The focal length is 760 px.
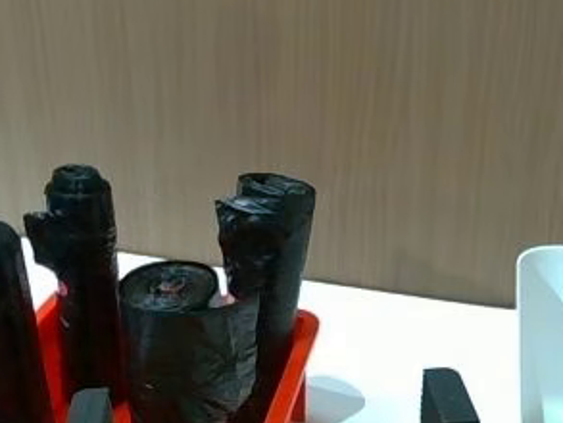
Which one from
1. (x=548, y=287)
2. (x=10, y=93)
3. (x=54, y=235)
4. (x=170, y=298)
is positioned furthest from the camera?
(x=10, y=93)

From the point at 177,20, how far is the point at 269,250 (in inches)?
10.27

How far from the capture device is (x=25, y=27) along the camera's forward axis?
642 mm

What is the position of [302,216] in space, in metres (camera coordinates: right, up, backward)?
(0.012, -0.002, -0.427)

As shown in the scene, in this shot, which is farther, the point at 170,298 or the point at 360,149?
the point at 360,149

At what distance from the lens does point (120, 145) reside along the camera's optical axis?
66.5 centimetres

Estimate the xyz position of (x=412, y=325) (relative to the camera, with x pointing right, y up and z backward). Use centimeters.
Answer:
(10.2, -8.9, -60.7)

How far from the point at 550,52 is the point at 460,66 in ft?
0.207

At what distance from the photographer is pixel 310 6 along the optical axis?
571 millimetres

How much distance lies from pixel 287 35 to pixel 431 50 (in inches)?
4.37

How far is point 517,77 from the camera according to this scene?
1.814 ft

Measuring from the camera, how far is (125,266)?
0.690 m

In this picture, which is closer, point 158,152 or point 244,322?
point 244,322

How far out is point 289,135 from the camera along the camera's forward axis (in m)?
0.619

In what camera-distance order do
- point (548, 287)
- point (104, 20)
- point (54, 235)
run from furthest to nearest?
1. point (104, 20)
2. point (548, 287)
3. point (54, 235)

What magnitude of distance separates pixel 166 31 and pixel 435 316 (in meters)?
0.317

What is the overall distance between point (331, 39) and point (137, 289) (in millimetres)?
311

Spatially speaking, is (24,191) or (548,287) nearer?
(548,287)

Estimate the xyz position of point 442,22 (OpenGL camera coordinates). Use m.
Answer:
(0.118, 0.139, -0.550)

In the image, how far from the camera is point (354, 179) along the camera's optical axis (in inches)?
24.41

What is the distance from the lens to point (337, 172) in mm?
622

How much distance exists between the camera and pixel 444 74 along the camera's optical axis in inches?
22.26

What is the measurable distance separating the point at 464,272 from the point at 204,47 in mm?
280
